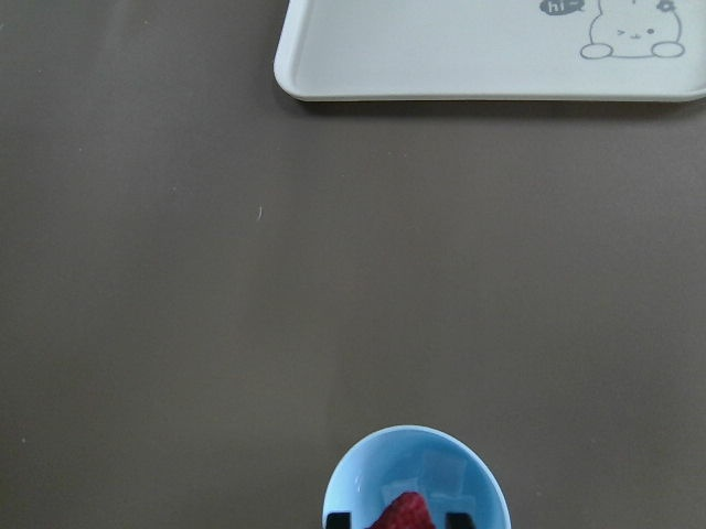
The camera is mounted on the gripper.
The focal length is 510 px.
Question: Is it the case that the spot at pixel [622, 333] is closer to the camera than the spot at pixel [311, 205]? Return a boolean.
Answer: True

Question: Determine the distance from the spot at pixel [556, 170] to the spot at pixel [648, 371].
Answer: 12.8 cm

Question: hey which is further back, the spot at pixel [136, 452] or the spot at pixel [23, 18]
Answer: The spot at pixel [23, 18]

